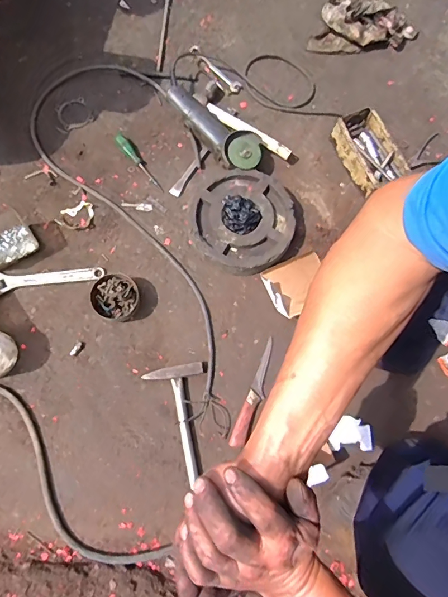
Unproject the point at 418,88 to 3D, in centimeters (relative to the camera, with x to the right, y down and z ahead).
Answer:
(53.0, -57.1, 115.6)

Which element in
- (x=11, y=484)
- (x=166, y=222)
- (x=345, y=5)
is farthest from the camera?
(x=345, y=5)

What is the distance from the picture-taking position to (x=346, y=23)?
115.2 centimetres

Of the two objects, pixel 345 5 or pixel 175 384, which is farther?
pixel 345 5

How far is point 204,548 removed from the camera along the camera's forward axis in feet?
1.06

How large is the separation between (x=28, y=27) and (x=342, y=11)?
87.1 centimetres

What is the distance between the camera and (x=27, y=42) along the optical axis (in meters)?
1.18

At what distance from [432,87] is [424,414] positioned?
0.86 m

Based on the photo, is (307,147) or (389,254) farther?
(307,147)

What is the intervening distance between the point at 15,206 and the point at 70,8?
25.70 inches

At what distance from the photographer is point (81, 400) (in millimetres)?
911

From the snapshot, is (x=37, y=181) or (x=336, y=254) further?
(x=37, y=181)

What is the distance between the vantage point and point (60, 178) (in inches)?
41.37

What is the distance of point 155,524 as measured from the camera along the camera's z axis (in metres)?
0.86

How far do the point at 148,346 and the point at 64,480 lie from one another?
0.32m

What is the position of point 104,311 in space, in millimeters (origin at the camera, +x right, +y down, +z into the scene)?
(-264, 29, 935)

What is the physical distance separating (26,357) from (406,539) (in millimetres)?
799

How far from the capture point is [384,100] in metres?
1.15

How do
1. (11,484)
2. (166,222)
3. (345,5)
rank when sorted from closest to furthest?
(11,484) < (166,222) < (345,5)

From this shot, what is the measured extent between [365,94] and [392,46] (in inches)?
6.88

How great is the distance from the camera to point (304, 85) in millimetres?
1142

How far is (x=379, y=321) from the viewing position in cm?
37.1

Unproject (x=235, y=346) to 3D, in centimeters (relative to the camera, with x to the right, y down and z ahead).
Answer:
(2.6, 10.9, 95.5)
